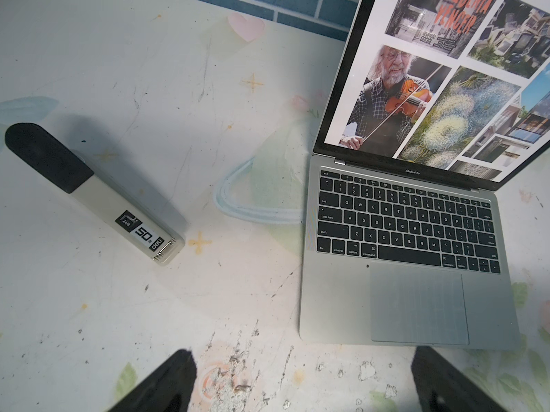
(1) Which way, and how far, should the hand shift sideways to be centered on the silver-grey laptop? Tell me briefly.
Solution: Looks like 165 mm right.
(2) if the hand moves 340 mm straight ahead, does it still fall short of the silver-grey laptop
Write 1 for yes and 0 for no.
Solution: 0
(3) To aim straight at the silver-grey laptop, how far up or down in the tool frame should the gripper travel? Tell me briefly.
Solution: Should be 96 mm up.
